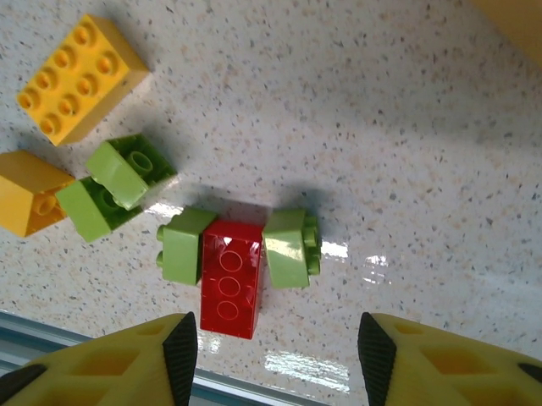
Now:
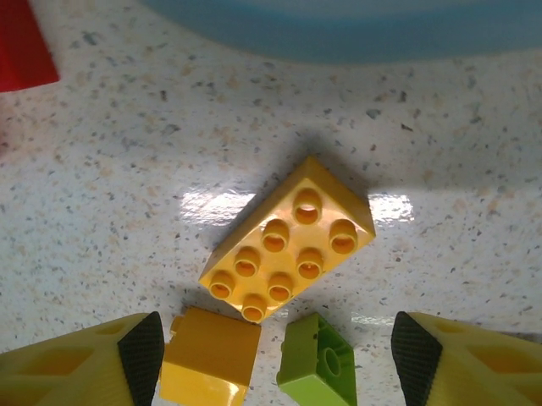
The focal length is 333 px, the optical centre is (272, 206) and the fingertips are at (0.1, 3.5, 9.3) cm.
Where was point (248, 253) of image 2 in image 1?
[48, 72]
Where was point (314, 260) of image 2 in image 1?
[87, 80]
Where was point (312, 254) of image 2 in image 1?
[89, 77]
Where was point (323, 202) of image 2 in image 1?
[97, 35]
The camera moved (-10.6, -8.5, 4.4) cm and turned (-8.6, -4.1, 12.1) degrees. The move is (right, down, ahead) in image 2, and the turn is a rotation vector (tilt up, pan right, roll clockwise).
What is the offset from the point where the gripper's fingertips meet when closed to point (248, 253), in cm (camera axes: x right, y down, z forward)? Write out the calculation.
Same point in image 1: (48, 72)
Lens distortion: small
Without the rotation = (48, 72) rotated by (8.6, 4.1, -12.1) degrees = (40, 68)
Shift in x = 40 - 248 = -208 px
Pixels from centre = 40 - 272 = -232 px
Depth = (focal length * move right - pixels from centre * move ahead) / shift = (333 * (-10.6) - (-232) * 4.4) / (-208) = (-3529.8 - (-1020.8)) / (-208) = -2509 / (-208) = 12.1 cm
Right of the camera = (x - centre x) * depth / focal length = (248 - 272) * 12.1 / 333 = -0.9 cm
Down from the camera = (y - centre y) * depth / focal length = (253 - 206) * 12.1 / 333 = 1.7 cm
From the fingertips = (right, down, depth) - fingertips = (-0.9, 1.7, 12.1) - (0.1, 3.5, 9.3) = (-1.0, -1.8, 2.8) cm
Is that point where the fingertips would close? no
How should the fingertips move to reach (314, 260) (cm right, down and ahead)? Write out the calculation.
Same point in image 1: (87, 80)
Lens distortion: small
Without the rotation = (87, 80) rotated by (8.6, 4.1, -12.1) degrees = (79, 67)
Shift in x = 79 - 314 = -235 px
Pixels from centre = 79 - 272 = -193 px
Depth = (focal length * move right - pixels from centre * move ahead) / shift = (333 * (-10.6) - (-193) * 4.4) / (-235) = (-3529.8 - (-849.2)) / (-235) = -2680.6 / (-235) = 11.4 cm
Right of the camera = (x - centre x) * depth / focal length = (314 - 272) * 11.4 / 333 = 1.4 cm
Down from the camera = (y - centre y) * depth / focal length = (260 - 206) * 11.4 / 333 = 1.8 cm
From the fingertips = (right, down, depth) - fingertips = (1.4, 1.8, 11.4) - (0.1, 3.5, 9.3) = (1.3, -1.7, 2.1) cm
Is that point where the fingertips would close? no
